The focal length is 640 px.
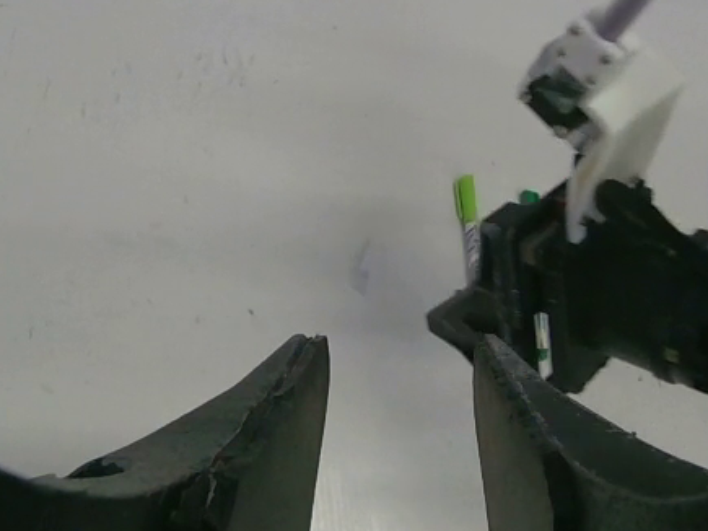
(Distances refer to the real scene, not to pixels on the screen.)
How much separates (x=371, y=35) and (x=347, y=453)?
34.4 cm

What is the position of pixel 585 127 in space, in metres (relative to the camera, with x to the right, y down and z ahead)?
(0.085, -0.050, 0.228)

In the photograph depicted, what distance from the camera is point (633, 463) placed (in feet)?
0.238

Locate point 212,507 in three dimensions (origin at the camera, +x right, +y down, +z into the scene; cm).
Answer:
(-1.4, 2.4, 6.4)

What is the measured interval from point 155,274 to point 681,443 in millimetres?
410

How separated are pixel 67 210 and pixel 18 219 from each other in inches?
1.14

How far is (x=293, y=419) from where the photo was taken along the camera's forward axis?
108mm

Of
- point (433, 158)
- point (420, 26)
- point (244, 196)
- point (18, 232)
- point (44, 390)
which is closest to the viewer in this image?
point (44, 390)

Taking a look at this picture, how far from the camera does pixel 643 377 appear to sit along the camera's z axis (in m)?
0.489

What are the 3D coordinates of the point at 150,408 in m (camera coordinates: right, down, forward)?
(-0.125, 0.088, 0.401)

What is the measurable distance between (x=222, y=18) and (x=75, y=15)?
10.6 centimetres

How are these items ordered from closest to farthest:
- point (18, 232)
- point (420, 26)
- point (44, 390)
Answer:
point (44, 390), point (18, 232), point (420, 26)

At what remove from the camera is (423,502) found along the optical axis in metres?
0.417

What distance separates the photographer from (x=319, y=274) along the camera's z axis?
457 millimetres

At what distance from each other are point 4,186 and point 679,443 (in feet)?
1.699

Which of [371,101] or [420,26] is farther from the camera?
[420,26]

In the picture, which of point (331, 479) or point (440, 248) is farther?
point (440, 248)

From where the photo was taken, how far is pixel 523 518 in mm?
87

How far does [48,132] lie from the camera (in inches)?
17.61

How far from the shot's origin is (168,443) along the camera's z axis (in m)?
0.084

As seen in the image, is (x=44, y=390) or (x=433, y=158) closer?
(x=44, y=390)

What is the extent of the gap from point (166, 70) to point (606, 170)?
360mm

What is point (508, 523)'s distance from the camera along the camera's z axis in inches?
3.84
